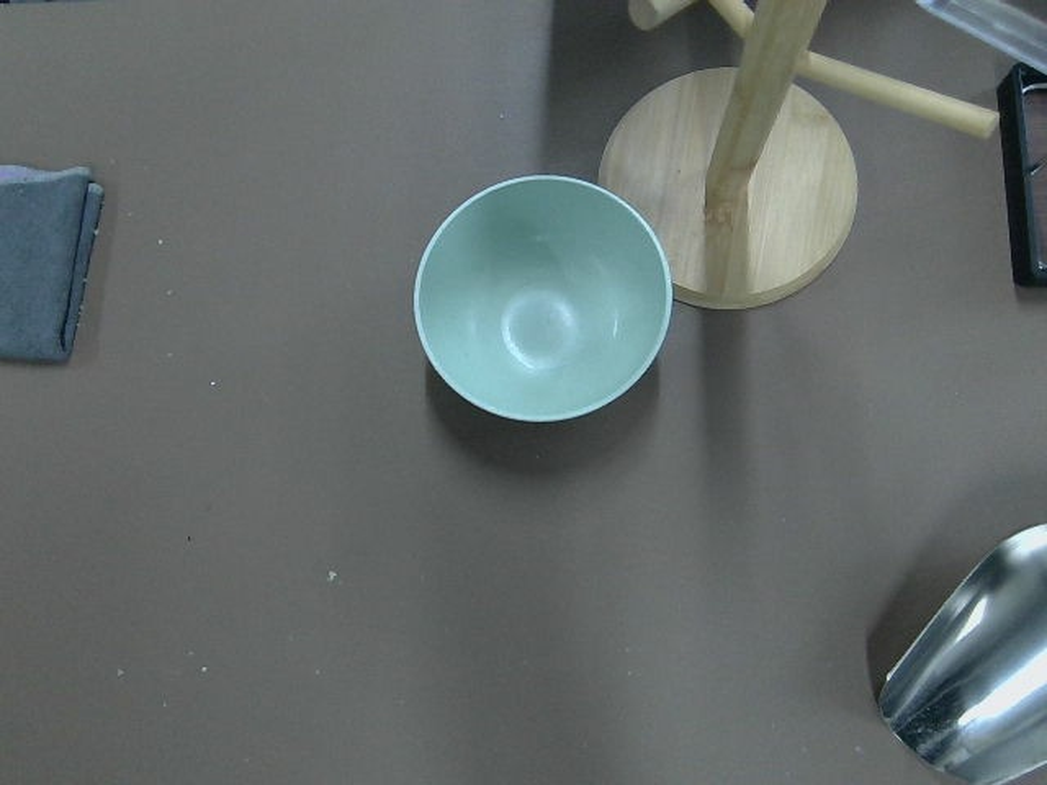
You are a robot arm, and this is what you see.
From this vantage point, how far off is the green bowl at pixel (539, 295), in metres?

About 0.444 metres from the camera.

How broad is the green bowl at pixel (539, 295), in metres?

0.135 metres, roughly.

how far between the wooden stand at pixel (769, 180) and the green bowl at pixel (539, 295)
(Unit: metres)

It's about 0.152 metres.

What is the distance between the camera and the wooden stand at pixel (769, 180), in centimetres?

About 44.6 centimetres.

